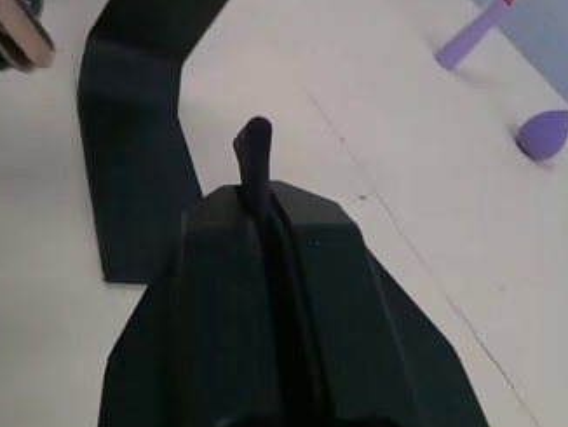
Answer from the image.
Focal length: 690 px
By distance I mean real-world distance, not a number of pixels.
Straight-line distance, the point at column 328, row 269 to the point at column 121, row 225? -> That's roughly 196 millimetres.
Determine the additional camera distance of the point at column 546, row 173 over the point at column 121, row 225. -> 309 millimetres.
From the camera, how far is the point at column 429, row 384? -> I'd estimate 68 millimetres.
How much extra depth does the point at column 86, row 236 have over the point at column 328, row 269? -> My estimate is 175 millimetres.
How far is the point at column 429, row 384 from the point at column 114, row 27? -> Roughly 257 millimetres.
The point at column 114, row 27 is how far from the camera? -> 289 millimetres from the camera.
